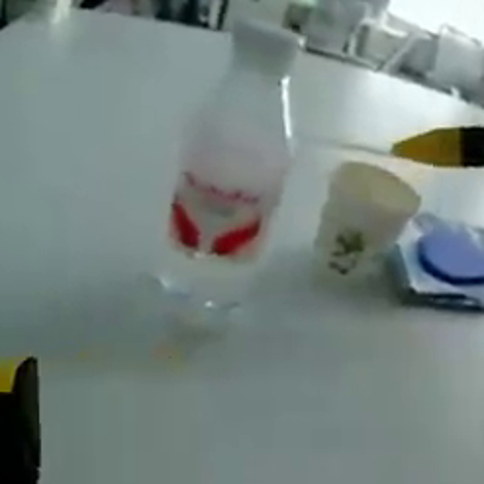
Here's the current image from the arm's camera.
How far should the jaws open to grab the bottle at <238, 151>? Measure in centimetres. 4.9 cm
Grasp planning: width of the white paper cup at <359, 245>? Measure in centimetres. 5.7 cm
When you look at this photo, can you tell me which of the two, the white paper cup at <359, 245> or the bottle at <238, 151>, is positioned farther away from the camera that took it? The white paper cup
